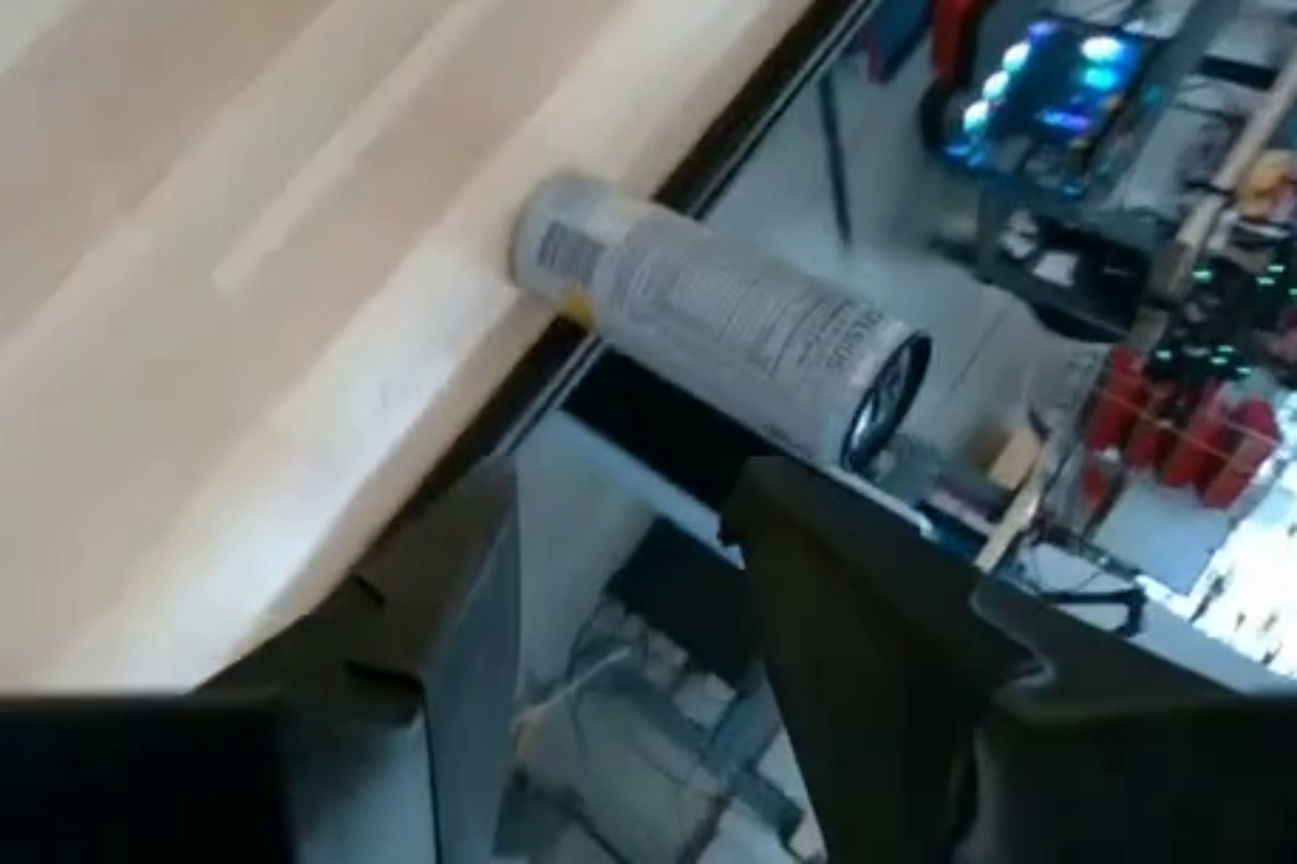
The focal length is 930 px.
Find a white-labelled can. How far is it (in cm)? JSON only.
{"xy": [740, 327], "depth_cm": 31.1}
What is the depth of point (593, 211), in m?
0.359
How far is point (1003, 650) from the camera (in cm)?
6.2
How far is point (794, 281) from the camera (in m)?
0.314
